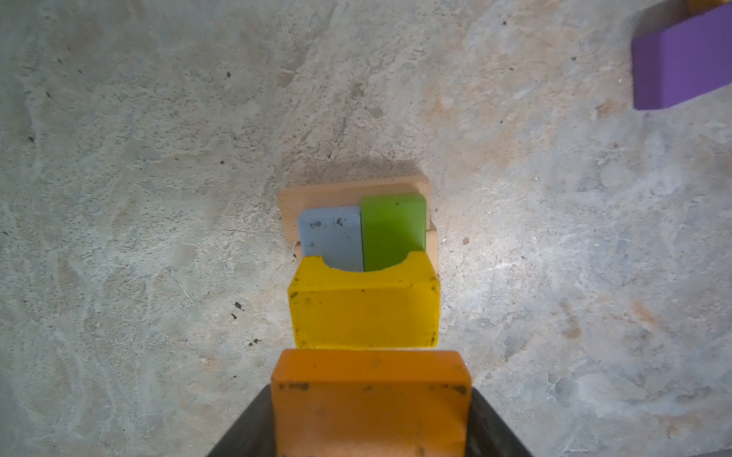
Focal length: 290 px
**Question:** What depth would a depth sensor at the camera report for pixel [153, 228]?
**Answer:** 16.2 cm

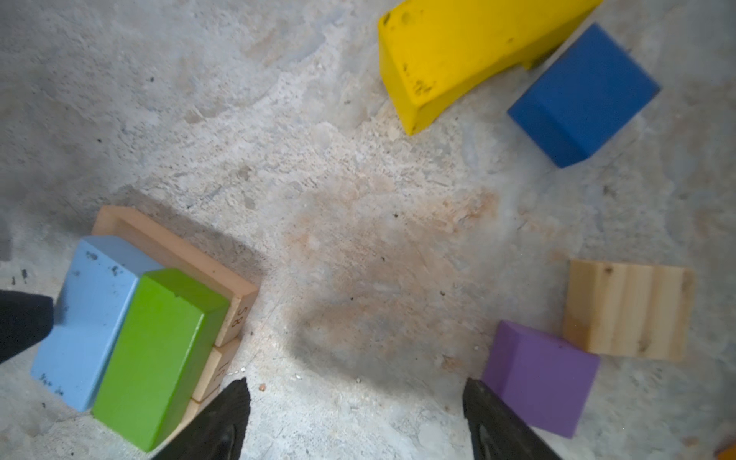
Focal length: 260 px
**Question:** What depth would a depth sensor at the camera report for pixel [532, 237]?
**Answer:** 10.3 cm

